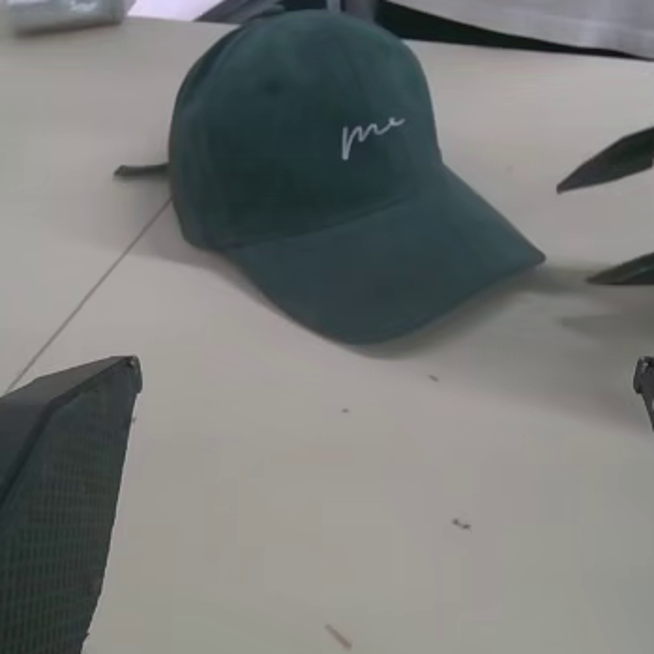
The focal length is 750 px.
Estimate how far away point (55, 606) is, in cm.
7.2
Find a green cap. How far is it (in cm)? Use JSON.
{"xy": [323, 175], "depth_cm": 40.2}
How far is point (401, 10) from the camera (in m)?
0.80
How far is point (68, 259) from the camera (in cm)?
43.6
